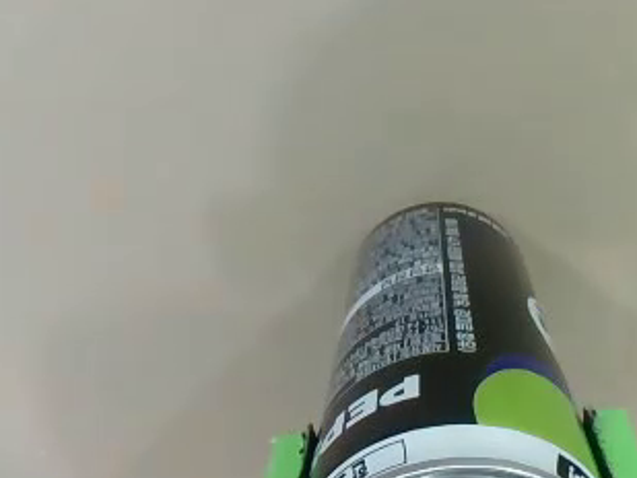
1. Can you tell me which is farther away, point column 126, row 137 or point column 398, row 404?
point column 126, row 137
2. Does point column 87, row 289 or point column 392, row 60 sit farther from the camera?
point column 87, row 289
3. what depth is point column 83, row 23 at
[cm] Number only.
22.9
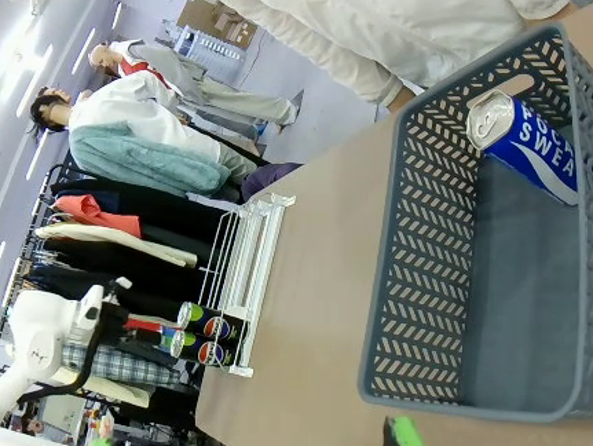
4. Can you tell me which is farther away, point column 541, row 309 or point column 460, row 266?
point column 460, row 266
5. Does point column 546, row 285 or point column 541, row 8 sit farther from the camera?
point column 541, row 8
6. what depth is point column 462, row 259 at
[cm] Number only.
52.3
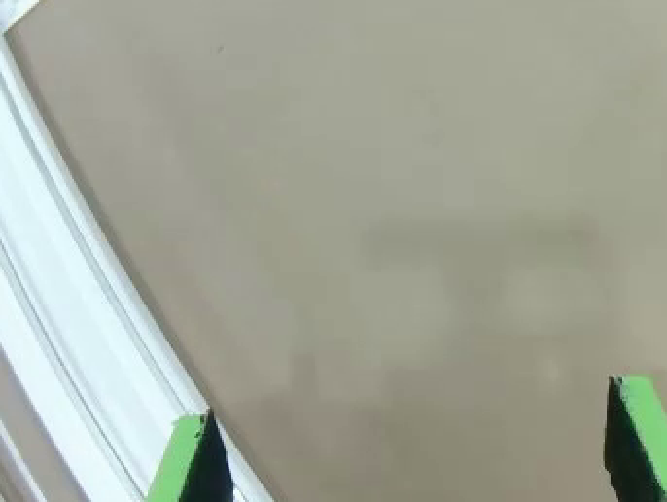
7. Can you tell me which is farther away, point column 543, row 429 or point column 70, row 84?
point column 70, row 84
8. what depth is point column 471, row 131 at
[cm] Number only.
24.6
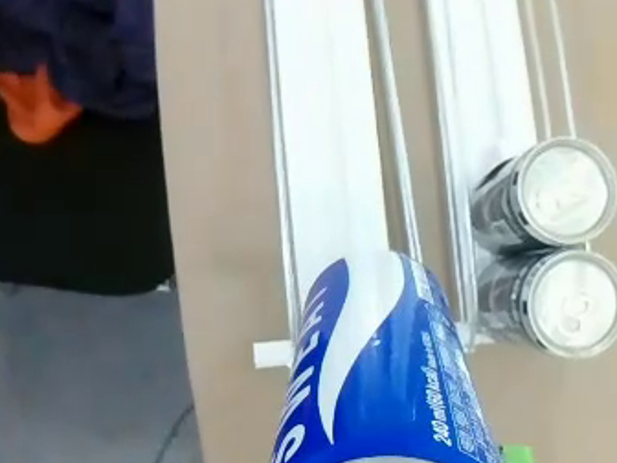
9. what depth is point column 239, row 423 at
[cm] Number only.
45.8
